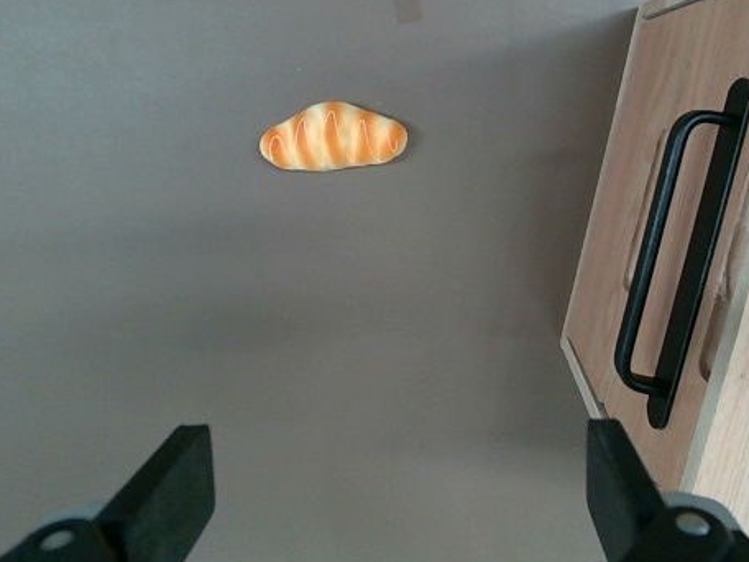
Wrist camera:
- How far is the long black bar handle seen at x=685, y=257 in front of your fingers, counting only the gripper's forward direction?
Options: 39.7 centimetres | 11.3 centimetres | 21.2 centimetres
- 21.2 centimetres
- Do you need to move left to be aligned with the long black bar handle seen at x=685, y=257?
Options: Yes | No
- No
